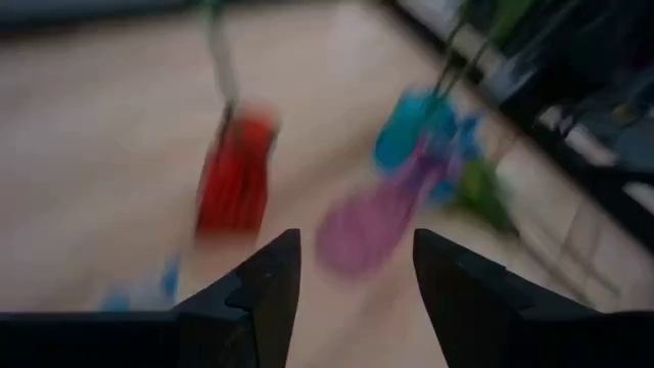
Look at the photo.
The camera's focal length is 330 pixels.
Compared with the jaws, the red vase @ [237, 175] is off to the left.
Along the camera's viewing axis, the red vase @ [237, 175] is 227 millimetres out.
